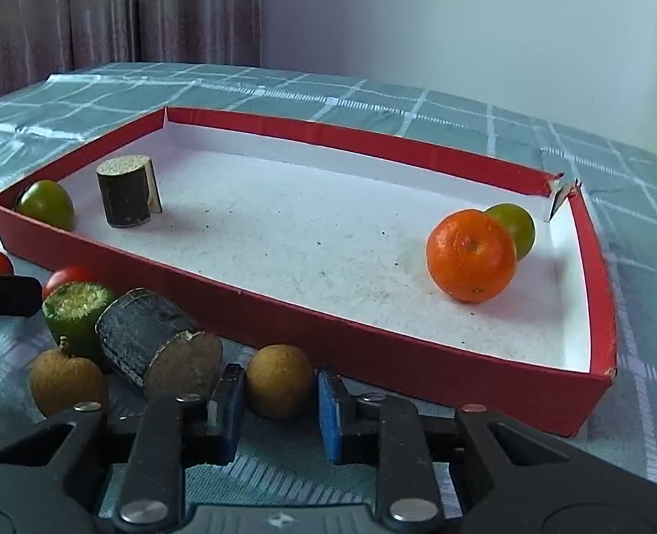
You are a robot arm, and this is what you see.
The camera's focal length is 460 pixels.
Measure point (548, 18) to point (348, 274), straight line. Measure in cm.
approx. 98.2 cm
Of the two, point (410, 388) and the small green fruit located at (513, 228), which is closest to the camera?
point (410, 388)
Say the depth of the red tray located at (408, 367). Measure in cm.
approx. 16.1 cm
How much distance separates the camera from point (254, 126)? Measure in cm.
approx. 33.7 cm
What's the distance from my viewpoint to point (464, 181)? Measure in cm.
approx. 30.6 cm
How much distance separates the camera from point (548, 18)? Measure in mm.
approx. 856 mm
